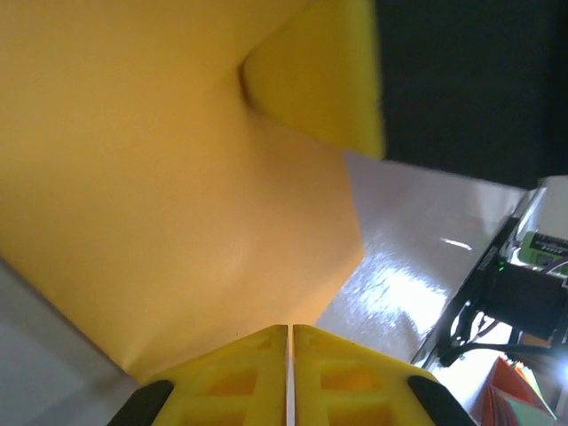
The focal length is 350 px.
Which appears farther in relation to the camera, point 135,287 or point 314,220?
point 314,220

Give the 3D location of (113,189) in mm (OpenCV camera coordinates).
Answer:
(-37, -5, 75)

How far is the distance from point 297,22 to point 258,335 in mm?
70

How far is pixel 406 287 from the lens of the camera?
218 millimetres

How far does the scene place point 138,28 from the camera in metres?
0.070

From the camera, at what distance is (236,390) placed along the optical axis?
73mm

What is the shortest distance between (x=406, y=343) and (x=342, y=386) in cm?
19.6

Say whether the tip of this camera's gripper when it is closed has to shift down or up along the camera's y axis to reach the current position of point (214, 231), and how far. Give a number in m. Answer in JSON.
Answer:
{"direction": "up", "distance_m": 0.030}

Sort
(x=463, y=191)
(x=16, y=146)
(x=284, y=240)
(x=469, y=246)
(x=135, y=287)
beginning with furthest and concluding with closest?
(x=469, y=246) → (x=463, y=191) → (x=284, y=240) → (x=135, y=287) → (x=16, y=146)

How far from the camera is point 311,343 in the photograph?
0.260 ft

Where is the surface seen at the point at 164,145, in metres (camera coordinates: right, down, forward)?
(-0.028, -0.015, 0.081)

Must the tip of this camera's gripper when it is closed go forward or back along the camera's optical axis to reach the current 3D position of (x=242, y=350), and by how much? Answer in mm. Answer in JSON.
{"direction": "back", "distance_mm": 17}

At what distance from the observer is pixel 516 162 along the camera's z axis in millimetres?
67

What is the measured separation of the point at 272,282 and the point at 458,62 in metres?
0.086

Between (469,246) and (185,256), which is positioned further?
(469,246)

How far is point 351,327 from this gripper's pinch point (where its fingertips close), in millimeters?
92

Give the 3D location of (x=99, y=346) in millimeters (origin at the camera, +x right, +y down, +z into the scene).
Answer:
(-44, 32, 82)

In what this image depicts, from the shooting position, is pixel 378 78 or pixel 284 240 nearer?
pixel 378 78

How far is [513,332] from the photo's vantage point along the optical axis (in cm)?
38.3

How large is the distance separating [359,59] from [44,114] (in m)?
0.059

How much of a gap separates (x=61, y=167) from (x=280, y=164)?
60 mm

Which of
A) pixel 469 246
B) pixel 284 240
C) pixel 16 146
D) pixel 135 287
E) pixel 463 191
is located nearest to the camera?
pixel 16 146

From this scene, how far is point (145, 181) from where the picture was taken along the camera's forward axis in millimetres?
80

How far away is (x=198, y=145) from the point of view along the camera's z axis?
8.7 centimetres

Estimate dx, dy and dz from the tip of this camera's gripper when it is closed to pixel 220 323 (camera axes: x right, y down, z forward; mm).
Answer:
(-22, 0, 15)

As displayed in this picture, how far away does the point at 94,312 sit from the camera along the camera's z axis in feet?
0.259

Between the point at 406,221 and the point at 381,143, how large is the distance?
0.132 m
